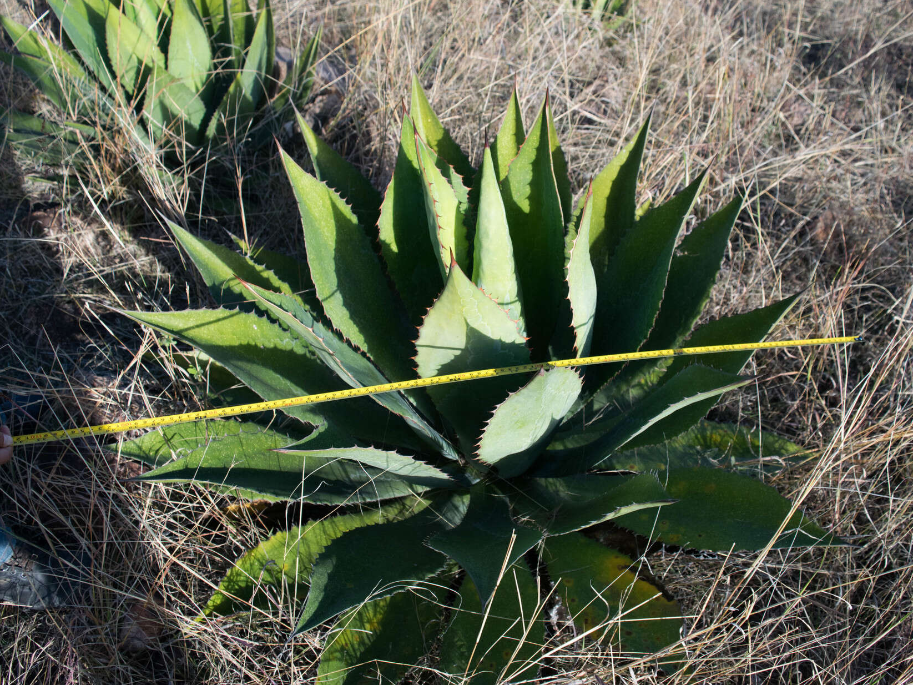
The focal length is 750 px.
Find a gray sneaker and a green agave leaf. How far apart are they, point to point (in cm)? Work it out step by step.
Gray sneaker: at (33, 580), depth ≈ 123.4 cm
Green agave leaf: at (282, 473), depth ≈ 113.4 cm
Gap across the image ≈ 48.0 cm
Depth gap = 123.4 - 113.4 = 10.0 cm
Total distance = √(gap across the image² + depth gap²) = √(48.0² + 10.0²) = 49.0 cm
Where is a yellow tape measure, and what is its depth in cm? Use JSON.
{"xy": [418, 381], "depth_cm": 107.1}
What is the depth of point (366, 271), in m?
1.21
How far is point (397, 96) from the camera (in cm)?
187.7
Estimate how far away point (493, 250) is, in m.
1.00
